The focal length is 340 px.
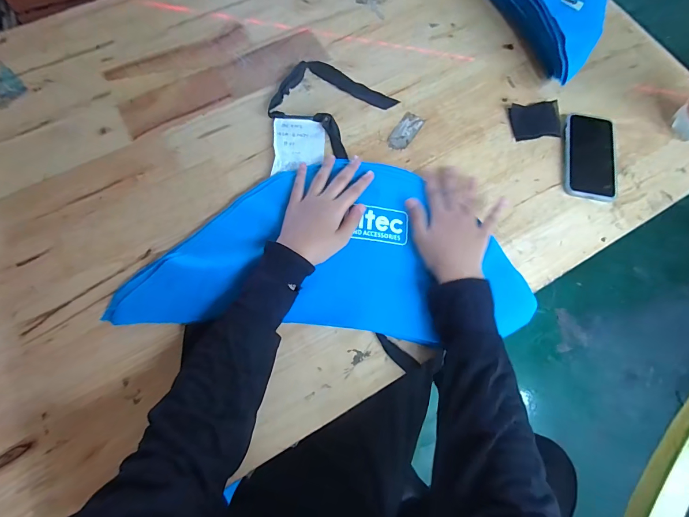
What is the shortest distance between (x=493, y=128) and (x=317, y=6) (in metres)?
0.381

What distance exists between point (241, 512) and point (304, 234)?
1.249 feet

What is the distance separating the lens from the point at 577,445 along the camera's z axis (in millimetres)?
1219

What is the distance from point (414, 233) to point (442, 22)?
0.427 metres

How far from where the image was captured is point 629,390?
1.222 meters

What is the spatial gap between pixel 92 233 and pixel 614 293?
62.10 inches

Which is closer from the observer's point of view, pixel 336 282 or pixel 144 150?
pixel 336 282

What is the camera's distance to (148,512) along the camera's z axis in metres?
0.265

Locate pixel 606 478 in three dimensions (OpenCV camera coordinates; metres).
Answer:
(0.901, 0.758, 1.181)

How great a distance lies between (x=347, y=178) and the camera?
472 millimetres

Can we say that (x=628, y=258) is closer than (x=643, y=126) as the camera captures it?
No

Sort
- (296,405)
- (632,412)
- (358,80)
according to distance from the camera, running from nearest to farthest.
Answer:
(296,405), (358,80), (632,412)

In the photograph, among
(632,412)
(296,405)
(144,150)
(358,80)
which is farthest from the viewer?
(632,412)

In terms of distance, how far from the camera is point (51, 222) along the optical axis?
470 mm

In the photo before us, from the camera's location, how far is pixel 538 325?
4.180 feet

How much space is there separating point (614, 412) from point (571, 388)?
0.513ft

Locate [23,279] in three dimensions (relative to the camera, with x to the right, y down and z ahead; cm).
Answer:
(-41.5, 2.7, 44.3)

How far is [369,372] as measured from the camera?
1.404ft

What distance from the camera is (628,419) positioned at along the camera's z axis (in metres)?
1.210

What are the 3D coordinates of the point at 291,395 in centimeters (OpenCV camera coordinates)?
(-6.5, 16.6, 41.5)

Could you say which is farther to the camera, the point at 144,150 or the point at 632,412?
the point at 632,412

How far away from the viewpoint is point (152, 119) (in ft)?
1.731

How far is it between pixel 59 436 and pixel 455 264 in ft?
1.643
